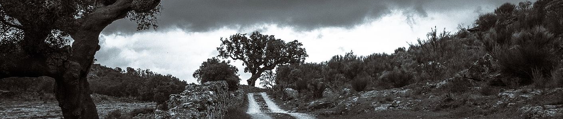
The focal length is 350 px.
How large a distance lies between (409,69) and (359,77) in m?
3.98

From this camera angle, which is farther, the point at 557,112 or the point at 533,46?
the point at 533,46

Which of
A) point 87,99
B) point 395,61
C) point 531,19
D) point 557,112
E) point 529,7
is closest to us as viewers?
point 557,112

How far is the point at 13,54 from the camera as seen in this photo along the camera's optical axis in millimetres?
9827

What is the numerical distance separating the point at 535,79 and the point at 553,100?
2759mm

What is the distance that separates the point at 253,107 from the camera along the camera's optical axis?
2500 centimetres

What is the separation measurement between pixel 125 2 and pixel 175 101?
189 inches

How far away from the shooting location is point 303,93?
27.6 meters

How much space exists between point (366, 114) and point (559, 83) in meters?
6.45

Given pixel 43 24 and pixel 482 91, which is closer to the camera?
pixel 43 24

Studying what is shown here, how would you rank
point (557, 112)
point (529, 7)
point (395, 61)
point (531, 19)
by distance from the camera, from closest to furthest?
point (557, 112), point (531, 19), point (529, 7), point (395, 61)

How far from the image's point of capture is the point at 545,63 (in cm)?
1283

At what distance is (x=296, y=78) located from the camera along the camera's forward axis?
126 feet

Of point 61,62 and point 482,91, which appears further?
point 482,91

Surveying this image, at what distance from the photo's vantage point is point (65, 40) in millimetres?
10830

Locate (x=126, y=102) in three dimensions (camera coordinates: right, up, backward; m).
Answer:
(-16.27, -4.50, -35.62)

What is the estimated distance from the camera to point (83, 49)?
39.9 feet

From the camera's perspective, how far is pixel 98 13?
12545 millimetres

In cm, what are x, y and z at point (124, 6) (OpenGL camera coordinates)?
(-597, 200, -1292)

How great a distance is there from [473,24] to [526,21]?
1135 cm

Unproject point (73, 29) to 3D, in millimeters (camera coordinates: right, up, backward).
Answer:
(-7117, 1030, -11513)

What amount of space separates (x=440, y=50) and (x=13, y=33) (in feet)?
76.2

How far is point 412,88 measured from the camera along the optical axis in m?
19.0
